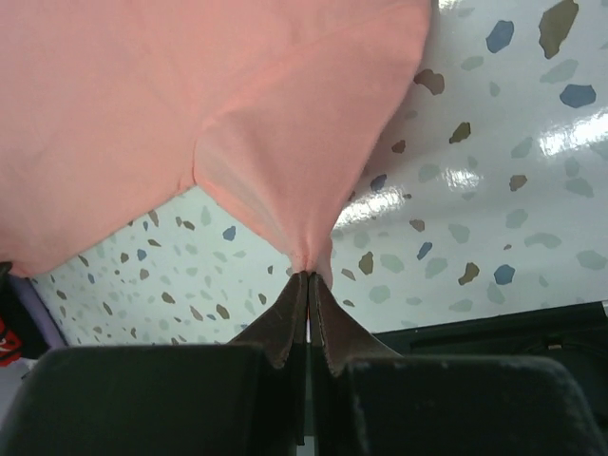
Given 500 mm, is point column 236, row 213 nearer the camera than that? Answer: yes
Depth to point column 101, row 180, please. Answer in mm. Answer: I'd say 383 mm.
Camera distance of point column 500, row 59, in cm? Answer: Point column 500, row 59 sits about 20.1 cm away.
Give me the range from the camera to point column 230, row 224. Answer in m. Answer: Depth: 0.335 m.
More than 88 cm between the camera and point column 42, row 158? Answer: no
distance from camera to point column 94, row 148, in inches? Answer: The depth is 14.5 in.
